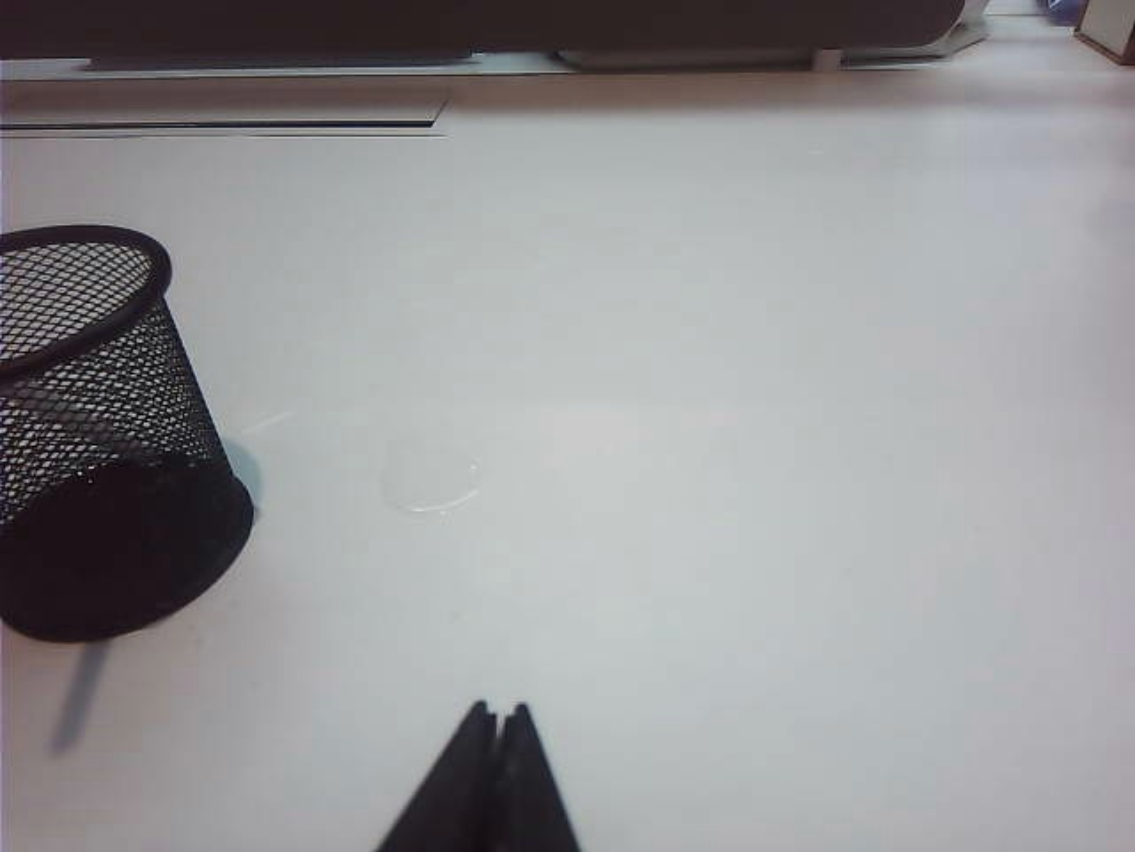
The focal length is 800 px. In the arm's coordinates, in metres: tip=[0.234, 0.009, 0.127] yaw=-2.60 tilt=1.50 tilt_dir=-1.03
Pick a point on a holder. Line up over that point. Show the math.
Holder: at (98, 446)
Going straight down, the gripper lands: below the image
Error right in the image: about -0.132 m
Error up in the image: about 0.126 m
Image right, in the arm's axes = (cos(yaw), sin(yaw)) = (cos(-2.60), sin(-2.60)) = (-0.857, -0.516)
Image up, in the arm's axes = (-sin(yaw), cos(yaw)) = (0.516, -0.857)
Move = error right * image right + error up * image up = -0.132 * (-0.857, -0.516) + 0.126 * (0.516, -0.857) = (0.178, -0.040) m
Target = tip + move = (0.234, 0.009) + (0.178, -0.040) = (0.412, -0.031) m
Distance to move = sqrt(0.178^2 + (-0.040)^2) = 0.182 m
Lined up before moving (within 0.02 m)? 0.182 >= 0.02, so no
